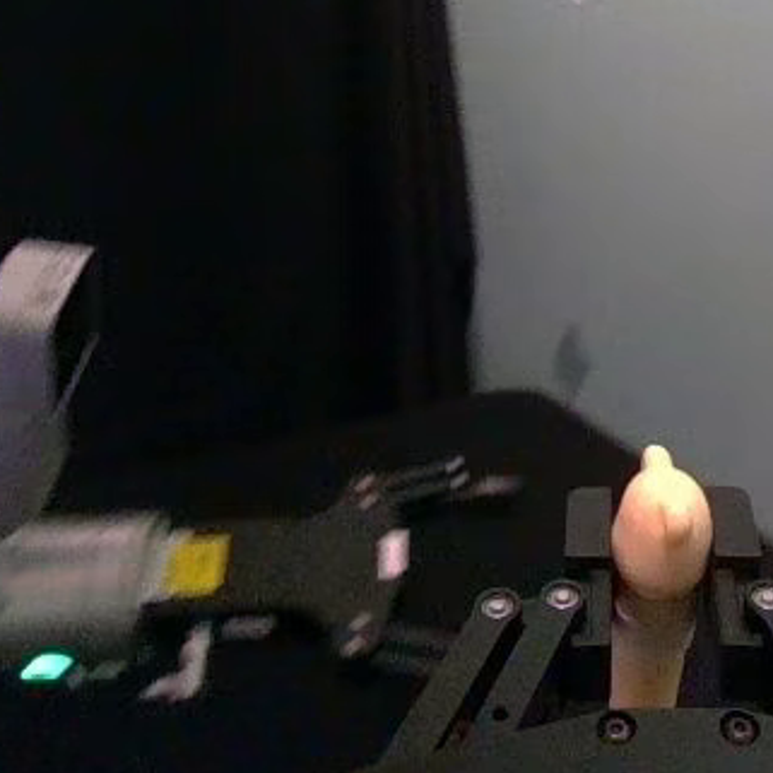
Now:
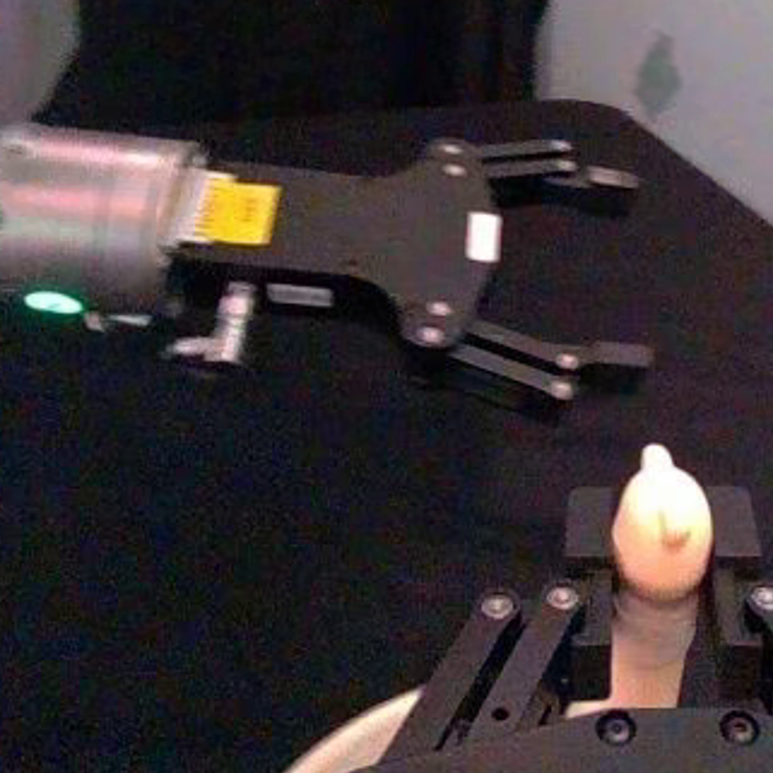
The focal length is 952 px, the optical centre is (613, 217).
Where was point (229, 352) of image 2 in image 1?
[191, 688]
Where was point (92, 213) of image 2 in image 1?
[78, 587]
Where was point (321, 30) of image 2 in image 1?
[271, 359]
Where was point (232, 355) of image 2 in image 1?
[193, 690]
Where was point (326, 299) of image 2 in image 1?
[268, 628]
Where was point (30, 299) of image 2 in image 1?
[29, 665]
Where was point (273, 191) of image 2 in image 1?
[223, 542]
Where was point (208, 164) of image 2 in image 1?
[170, 529]
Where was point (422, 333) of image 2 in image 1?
[347, 646]
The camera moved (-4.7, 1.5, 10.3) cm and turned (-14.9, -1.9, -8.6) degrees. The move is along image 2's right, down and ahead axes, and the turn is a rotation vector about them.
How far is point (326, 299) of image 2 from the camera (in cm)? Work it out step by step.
Match in image 1: (268, 628)
Lens distortion: small
With the camera's turn undone = (268, 628) rotated by (14.9, 1.9, 8.6) degrees = (289, 308)
Parallax in x = 289 − 326 = -37 px
Pixels from centre = 289 − 613 = -324 px
Depth = (focal length × move right − pixels from centre × move ahead) / parallax = (952 × (-4.7) − (-324) × 10.3) / (-37) = (-4474.4 − (-3337.2)) / (-37) = -1137.2 / (-37) = 30.7 cm
